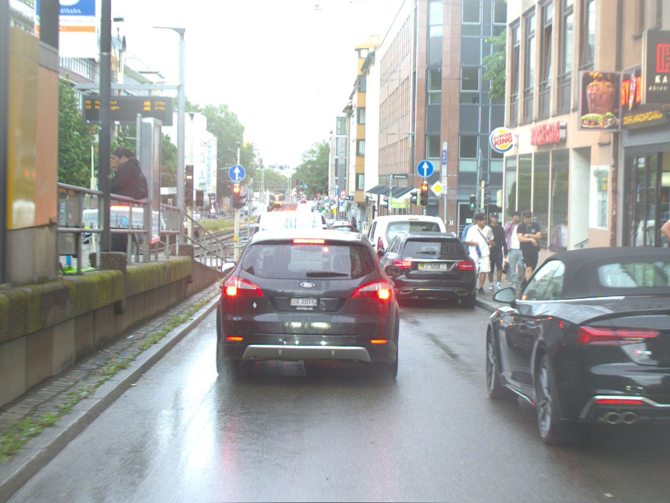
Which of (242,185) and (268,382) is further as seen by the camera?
(242,185)

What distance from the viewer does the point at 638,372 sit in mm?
9276

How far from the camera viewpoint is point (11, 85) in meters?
10.8

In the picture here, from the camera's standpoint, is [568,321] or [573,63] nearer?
[568,321]

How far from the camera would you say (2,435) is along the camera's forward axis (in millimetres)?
9431

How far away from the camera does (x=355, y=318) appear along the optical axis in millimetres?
13177

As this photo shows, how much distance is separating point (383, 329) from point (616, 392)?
4.15 meters

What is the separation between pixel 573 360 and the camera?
9.62 m

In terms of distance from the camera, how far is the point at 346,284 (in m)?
13.2

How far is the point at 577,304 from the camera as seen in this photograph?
10.2 metres

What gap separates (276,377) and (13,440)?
4.57 metres

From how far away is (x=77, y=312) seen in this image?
1279 cm

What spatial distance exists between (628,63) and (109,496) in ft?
62.0

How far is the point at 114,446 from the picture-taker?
31.9 ft

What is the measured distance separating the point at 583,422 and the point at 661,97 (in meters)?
11.0

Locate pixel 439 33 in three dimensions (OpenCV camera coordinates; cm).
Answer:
(521, -1081, 7161)

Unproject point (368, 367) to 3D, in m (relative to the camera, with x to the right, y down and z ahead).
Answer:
(0.32, 1.11, 13.74)

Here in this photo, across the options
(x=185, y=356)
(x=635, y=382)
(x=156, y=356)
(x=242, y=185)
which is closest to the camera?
(x=635, y=382)

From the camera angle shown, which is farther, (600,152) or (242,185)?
(242,185)

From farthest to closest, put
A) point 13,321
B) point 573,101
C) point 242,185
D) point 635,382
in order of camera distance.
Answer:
point 242,185
point 573,101
point 13,321
point 635,382

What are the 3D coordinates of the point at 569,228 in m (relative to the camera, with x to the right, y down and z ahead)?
(5.40, -0.52, 33.11)

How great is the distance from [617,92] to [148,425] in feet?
49.7

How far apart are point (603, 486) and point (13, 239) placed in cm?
475
